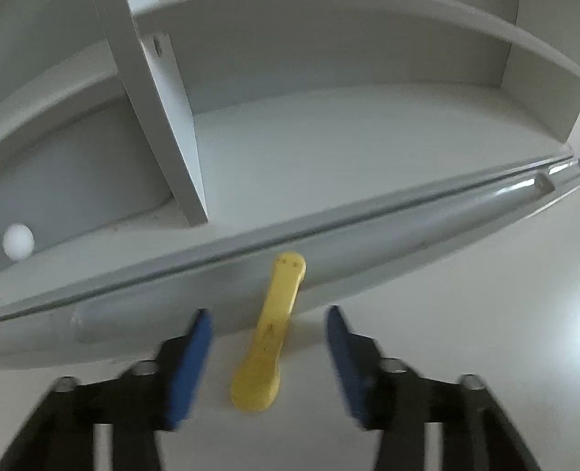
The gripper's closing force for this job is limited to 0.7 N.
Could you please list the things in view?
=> There is a yellow rod-like object with rounded ends, a pale grey shelf-like structure with a divider, a small white round object at the left edge, and two dark gripper fingers.
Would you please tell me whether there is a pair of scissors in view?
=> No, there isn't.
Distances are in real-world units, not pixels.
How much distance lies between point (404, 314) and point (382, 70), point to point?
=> around 10.3 inches
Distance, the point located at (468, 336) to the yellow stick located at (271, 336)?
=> around 4.4 inches
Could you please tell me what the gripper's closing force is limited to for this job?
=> The closing force is limited to 0.7 N.
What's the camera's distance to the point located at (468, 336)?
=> around 5.1 inches
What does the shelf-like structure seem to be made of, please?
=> It seems to be made of smooth painted metal or plastic.
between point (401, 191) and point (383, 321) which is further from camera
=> point (401, 191)
